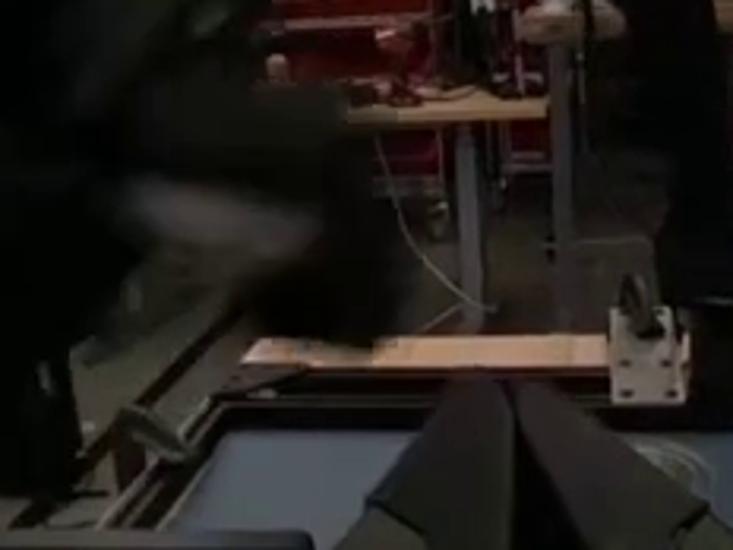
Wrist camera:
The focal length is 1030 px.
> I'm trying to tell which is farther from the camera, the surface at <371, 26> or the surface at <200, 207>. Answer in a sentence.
Looking at the surface at <371, 26> and the surface at <200, 207>, the one further back is the surface at <371, 26>.
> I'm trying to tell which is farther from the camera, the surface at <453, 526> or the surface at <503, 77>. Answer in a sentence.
Looking at the surface at <453, 526> and the surface at <503, 77>, the one further back is the surface at <503, 77>.
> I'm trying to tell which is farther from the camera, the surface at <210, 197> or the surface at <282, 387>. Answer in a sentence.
Looking at the surface at <210, 197> and the surface at <282, 387>, the one further back is the surface at <282, 387>.
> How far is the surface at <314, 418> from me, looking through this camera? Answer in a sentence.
Looking through the camera, the surface at <314, 418> is about 0.758 m away.
